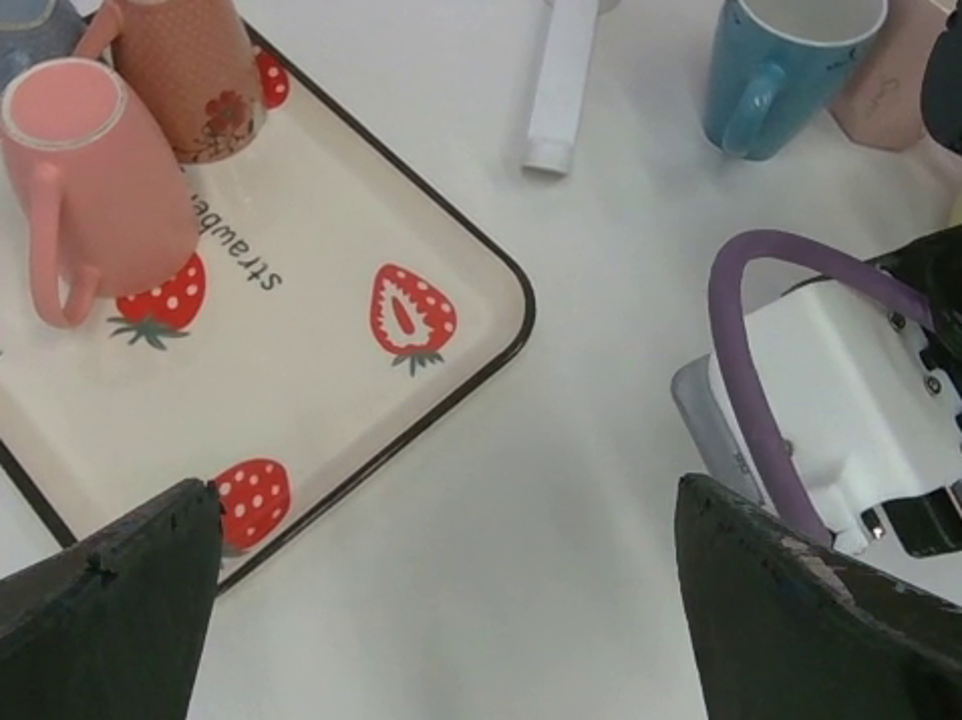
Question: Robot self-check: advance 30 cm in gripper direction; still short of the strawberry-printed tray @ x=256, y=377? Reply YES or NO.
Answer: NO

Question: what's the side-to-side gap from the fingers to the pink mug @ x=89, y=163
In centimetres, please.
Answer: 16.2 cm left

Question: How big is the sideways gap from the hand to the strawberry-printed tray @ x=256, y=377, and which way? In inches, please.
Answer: 3.9 in left

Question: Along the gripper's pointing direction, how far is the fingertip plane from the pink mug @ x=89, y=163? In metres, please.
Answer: 0.248 m

